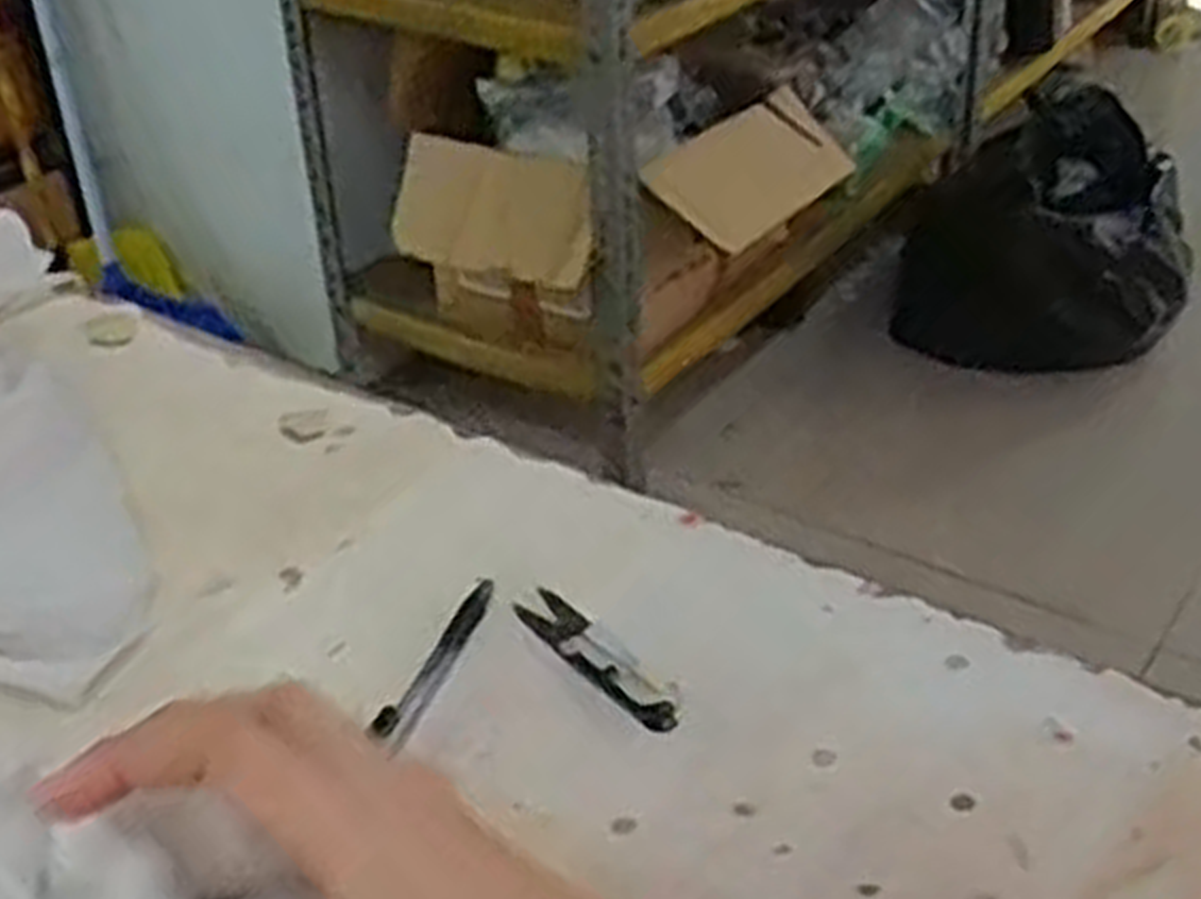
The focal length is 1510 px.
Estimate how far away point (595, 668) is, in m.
0.638
